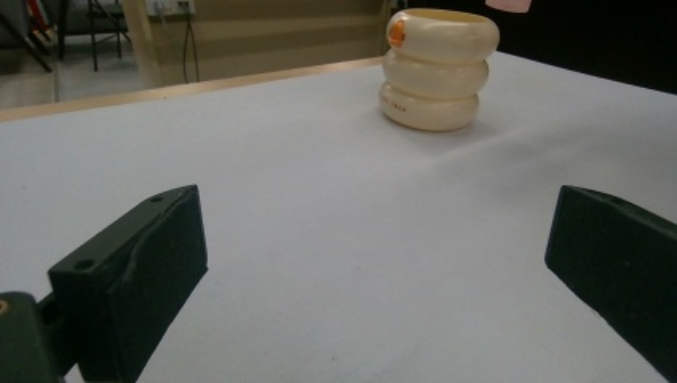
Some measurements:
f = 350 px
distance from camera to the surface at [34, 21]: 307.6 cm
the surface at [439, 74] z distance from camera: 30.6 cm
more distant: the surface at [562, 361] or the surface at [71, 118]: The surface at [71, 118]
true distance the surface at [620, 256] to the surface at [71, 118]: 40.6 cm
the surface at [465, 200] behind the surface at [241, 232] (depth): 4.0 cm
depth at the surface at [620, 256]: 7.4 cm
est. distance the surface at [439, 74] to the surface at [34, 21]: 418.9 cm
real distance the surface at [562, 361] to the surface at [241, 232]: 17.4 cm
